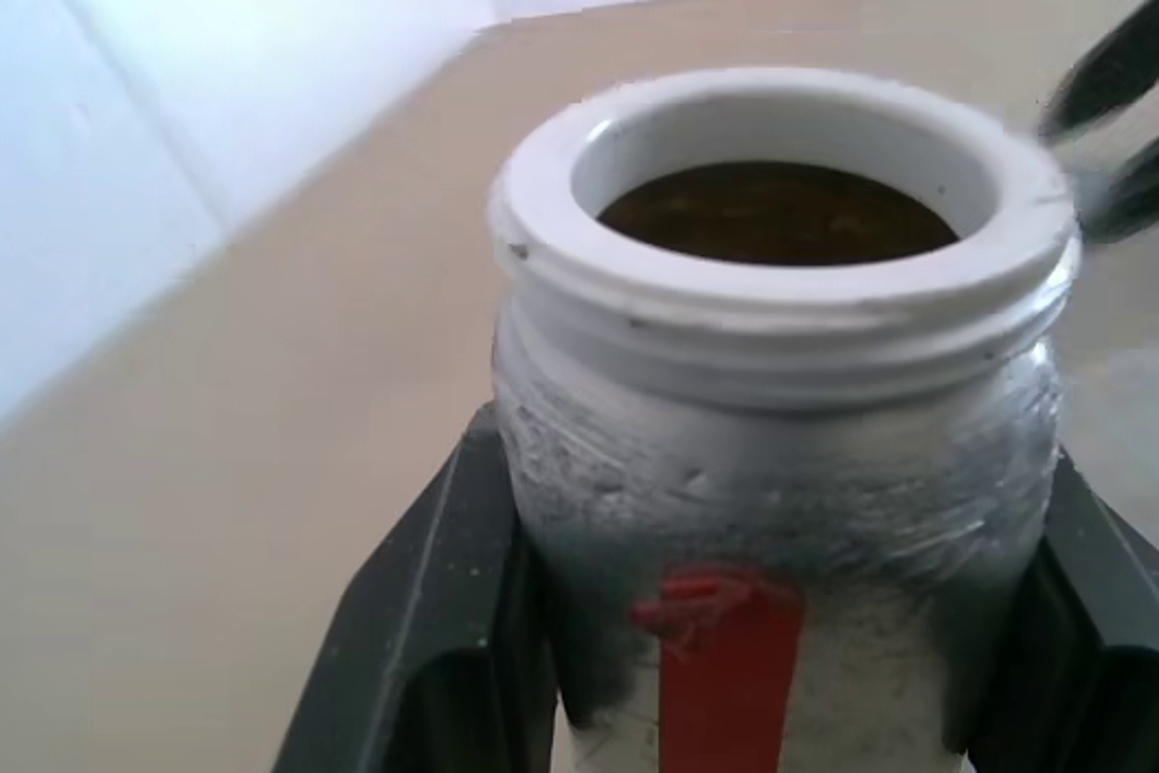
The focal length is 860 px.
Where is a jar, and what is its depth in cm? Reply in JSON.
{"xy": [780, 468], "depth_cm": 5.4}
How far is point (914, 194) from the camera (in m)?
0.067
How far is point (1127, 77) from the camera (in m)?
0.251
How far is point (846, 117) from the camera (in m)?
0.067
